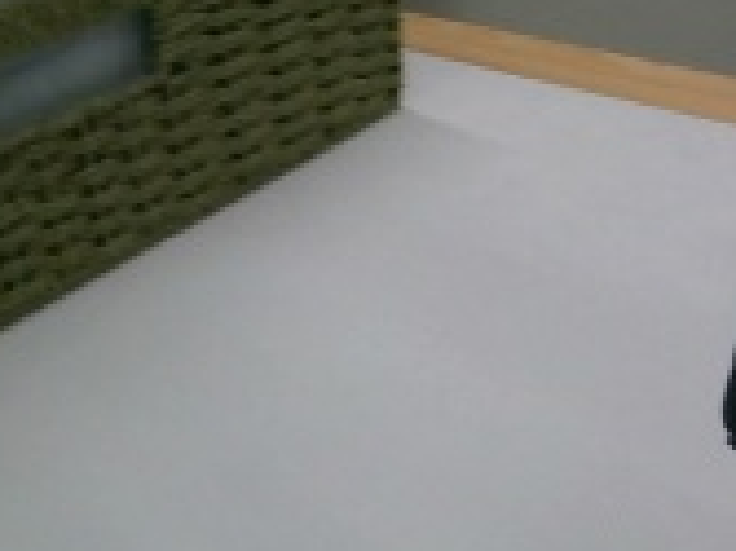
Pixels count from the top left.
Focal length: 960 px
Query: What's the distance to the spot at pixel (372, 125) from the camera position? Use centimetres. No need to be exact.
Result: 48 cm.
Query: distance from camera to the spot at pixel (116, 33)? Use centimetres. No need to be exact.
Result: 35 cm.
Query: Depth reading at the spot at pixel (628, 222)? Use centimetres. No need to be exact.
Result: 40 cm.
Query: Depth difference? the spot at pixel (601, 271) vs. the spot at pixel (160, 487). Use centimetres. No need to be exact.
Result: 9 cm.
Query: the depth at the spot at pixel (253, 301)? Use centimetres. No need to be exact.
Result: 36 cm.
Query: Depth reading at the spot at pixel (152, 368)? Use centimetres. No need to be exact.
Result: 33 cm.
